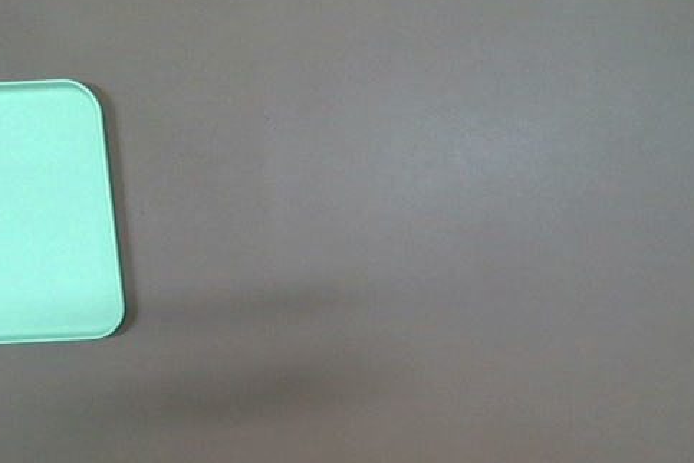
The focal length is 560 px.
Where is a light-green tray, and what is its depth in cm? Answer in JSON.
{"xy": [12, 222], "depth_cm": 57.8}
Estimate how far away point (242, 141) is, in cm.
56.8
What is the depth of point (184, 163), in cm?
57.2
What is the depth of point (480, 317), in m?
0.597
